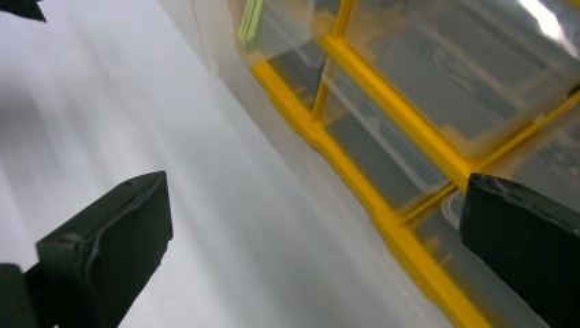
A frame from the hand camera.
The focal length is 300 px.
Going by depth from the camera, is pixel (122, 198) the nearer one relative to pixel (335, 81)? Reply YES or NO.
YES
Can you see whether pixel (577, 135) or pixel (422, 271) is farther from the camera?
pixel (422, 271)
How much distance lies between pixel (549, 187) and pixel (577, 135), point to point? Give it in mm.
roughly 28 mm
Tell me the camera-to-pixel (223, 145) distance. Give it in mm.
roughly 294 mm
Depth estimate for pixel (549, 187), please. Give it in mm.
roughly 134 mm
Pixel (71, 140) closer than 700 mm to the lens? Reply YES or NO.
YES
